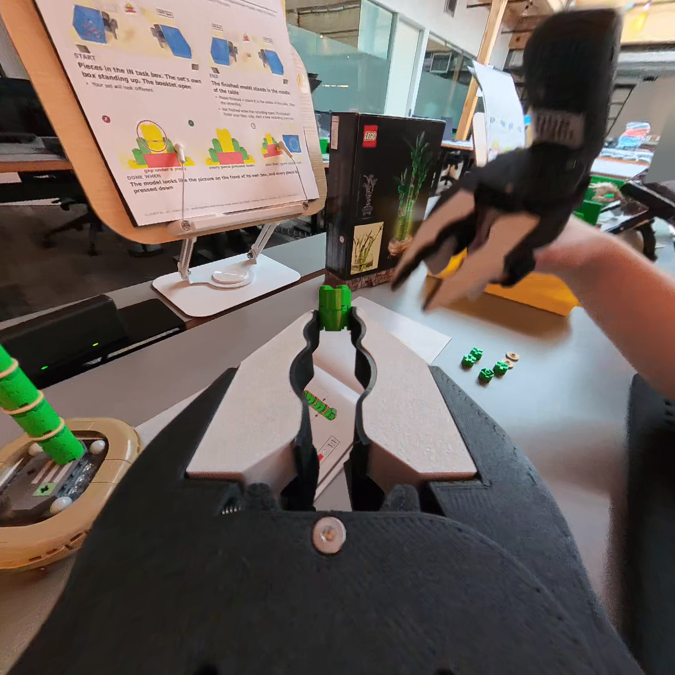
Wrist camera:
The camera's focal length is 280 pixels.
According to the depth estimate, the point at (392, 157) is 43.0 centimeters from the camera.
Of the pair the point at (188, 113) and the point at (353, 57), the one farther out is the point at (353, 57).
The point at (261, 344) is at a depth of 39.3 centimeters.
